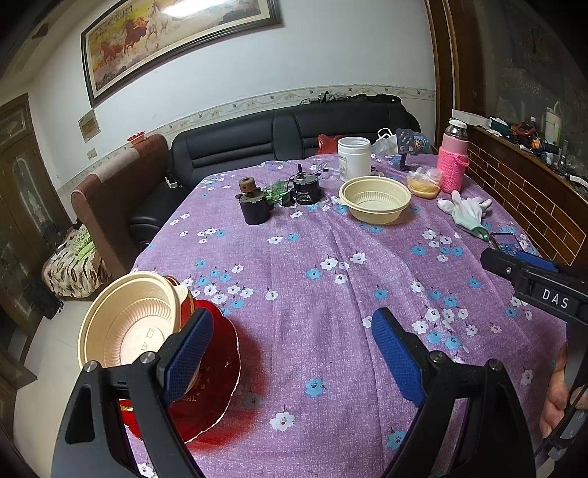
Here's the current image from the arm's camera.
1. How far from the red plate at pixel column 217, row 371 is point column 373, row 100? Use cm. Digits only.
176.1
